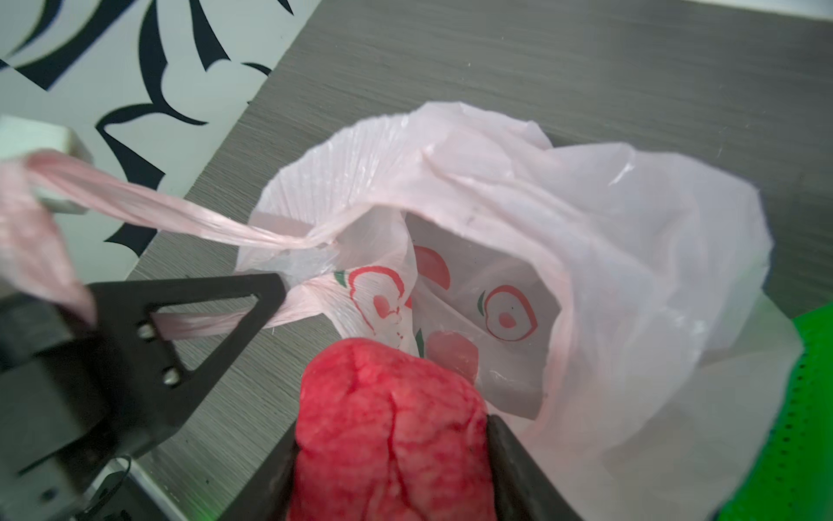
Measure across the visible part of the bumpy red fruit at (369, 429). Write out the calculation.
Real span ≈ 5.3 cm
Edge pixels: (295, 429), (486, 429)
Span in pixels = 486 - 295 = 191 px
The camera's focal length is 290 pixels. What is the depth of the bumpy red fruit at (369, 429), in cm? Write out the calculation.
Depth = focal length · real span / span in pixels = 290 · 5.3 / 191 = 8.0 cm
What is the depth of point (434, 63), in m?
0.38
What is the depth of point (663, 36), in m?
0.33
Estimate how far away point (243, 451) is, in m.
0.28
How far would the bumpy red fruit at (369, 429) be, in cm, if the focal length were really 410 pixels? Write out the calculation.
Depth = focal length · real span / span in pixels = 410 · 5.3 / 191 = 11.4 cm
